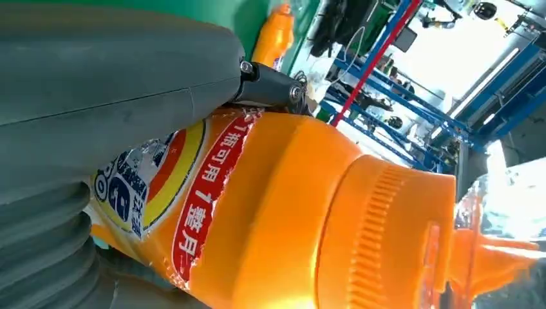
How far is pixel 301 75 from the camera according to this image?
1034 mm

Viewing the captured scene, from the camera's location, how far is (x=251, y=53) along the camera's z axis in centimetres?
61.7

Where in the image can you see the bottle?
[290, 212]
